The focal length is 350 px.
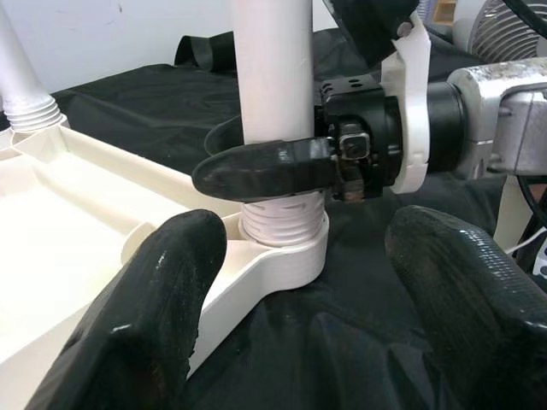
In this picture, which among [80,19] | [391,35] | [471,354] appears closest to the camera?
[471,354]

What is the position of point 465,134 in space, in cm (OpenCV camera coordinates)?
(9.0, -3.2, 16.7)

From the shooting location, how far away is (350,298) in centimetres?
22.5

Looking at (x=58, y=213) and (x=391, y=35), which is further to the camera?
(x=58, y=213)

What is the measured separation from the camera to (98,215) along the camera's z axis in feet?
0.935

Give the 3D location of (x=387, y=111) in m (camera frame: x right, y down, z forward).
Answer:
(0.051, -0.042, 0.162)

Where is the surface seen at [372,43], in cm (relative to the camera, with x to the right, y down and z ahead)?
(4.0, -6.7, 14.7)

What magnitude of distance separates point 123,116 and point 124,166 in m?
0.221

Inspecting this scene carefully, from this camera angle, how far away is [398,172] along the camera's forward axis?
0.173 metres

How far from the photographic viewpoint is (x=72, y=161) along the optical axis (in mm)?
336

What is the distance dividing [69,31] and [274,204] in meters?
0.541

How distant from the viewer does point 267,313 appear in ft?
0.709

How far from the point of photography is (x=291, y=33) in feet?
0.511

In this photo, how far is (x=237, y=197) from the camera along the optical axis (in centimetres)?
17.2

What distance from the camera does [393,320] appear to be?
0.691ft

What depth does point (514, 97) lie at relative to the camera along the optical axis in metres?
0.157

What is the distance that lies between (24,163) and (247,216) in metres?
0.238

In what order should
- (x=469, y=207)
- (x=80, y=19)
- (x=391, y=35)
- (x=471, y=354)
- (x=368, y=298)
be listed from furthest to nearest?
(x=80, y=19) → (x=469, y=207) → (x=368, y=298) → (x=391, y=35) → (x=471, y=354)

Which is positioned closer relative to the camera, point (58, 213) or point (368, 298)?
point (368, 298)

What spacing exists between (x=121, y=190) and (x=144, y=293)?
26.0 centimetres

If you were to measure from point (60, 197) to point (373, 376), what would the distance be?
294 mm

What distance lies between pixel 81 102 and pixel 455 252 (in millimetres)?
547

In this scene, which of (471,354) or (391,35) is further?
(391,35)
